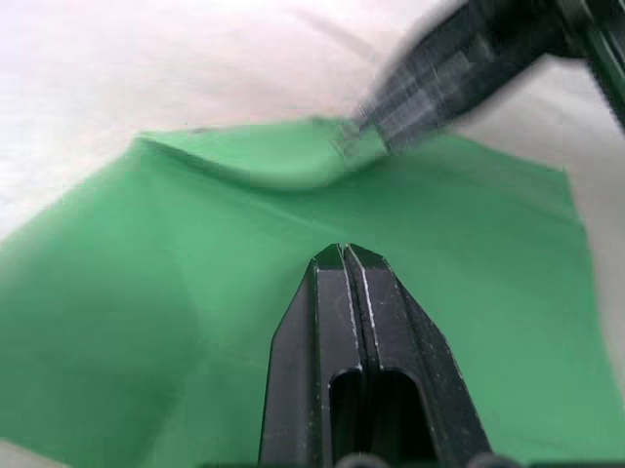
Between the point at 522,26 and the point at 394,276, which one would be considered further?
the point at 522,26

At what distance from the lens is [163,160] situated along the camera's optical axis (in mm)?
115

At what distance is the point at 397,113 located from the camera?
11.5cm

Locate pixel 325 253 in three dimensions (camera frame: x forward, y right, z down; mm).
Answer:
(83, 3, 4)

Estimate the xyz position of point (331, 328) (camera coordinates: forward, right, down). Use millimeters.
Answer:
(62, 3, 15)

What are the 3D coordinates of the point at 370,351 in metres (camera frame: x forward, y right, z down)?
(0.061, 0.009, 0.019)

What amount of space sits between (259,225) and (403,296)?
5.3 centimetres

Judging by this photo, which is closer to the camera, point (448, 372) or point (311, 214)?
point (448, 372)

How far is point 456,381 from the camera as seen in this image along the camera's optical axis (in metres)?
0.058

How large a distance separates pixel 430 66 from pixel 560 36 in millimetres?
37

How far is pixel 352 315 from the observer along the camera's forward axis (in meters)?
0.065

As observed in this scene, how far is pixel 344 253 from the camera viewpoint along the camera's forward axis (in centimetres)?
8.7

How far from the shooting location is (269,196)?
0.380 ft

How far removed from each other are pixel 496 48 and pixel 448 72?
0.57 inches

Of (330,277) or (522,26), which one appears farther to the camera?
(522,26)

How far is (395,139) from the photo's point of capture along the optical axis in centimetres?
11.5

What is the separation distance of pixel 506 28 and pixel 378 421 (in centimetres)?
10.9

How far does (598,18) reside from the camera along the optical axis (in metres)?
0.097

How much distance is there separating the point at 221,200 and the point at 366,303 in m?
0.062

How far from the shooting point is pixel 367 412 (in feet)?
0.199
